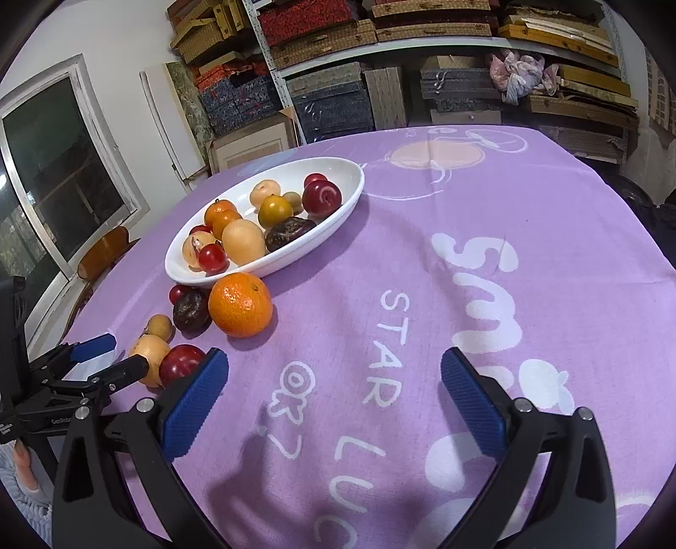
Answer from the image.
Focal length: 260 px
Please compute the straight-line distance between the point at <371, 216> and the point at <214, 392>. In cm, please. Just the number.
23

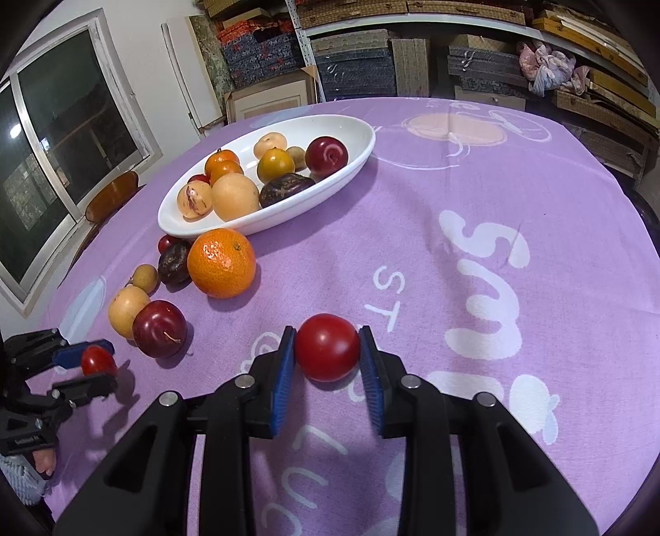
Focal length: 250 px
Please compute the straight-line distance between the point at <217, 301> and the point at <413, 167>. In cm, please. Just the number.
23

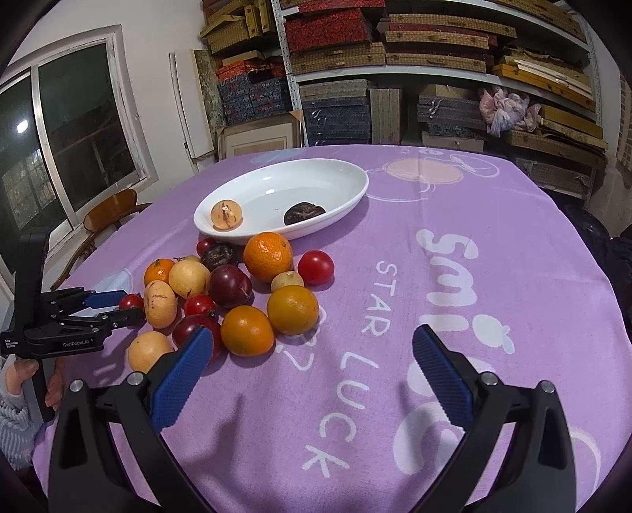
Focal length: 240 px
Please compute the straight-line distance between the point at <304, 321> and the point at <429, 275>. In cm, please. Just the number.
13

